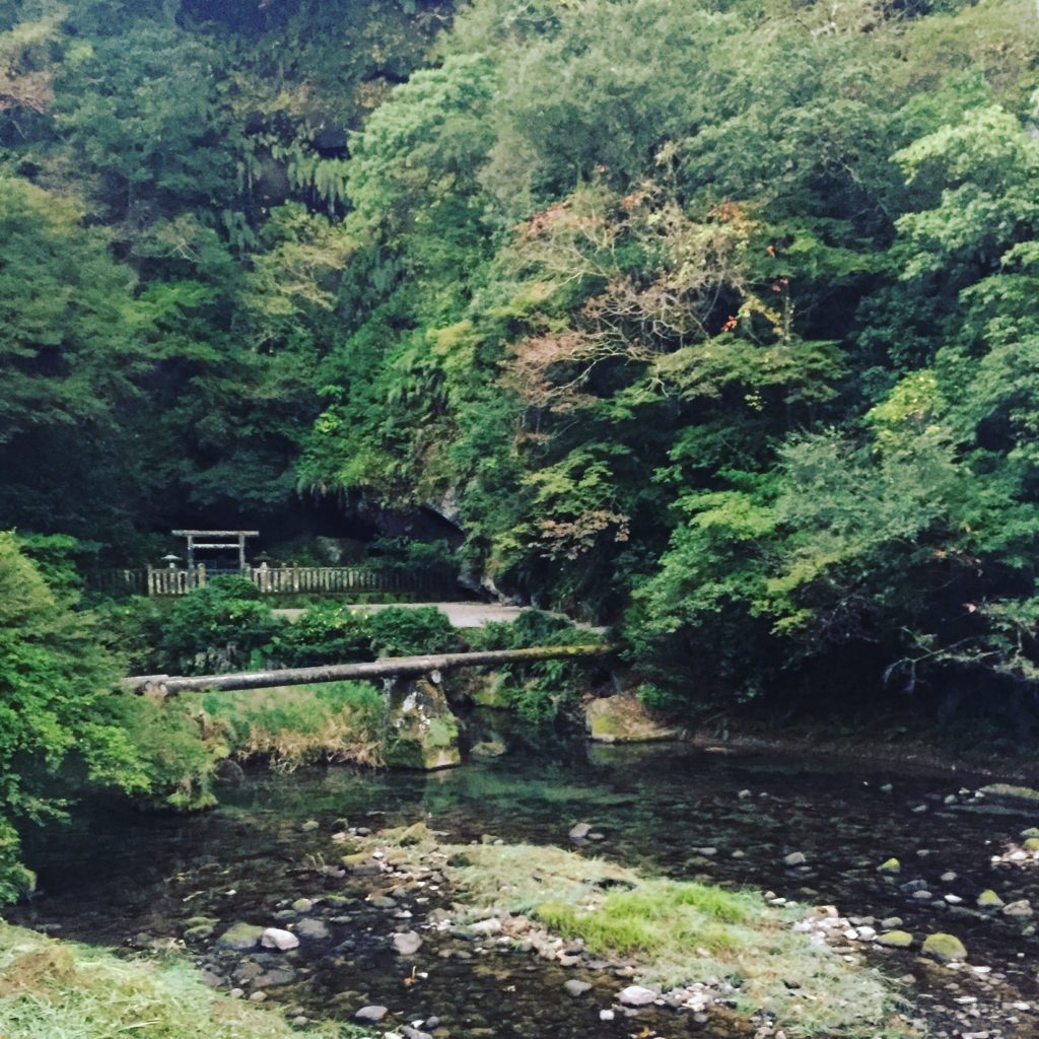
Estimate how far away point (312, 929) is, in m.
9.95
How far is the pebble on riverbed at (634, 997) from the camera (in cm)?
839.1
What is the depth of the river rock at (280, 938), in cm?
959.4
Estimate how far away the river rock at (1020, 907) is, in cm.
1027.3
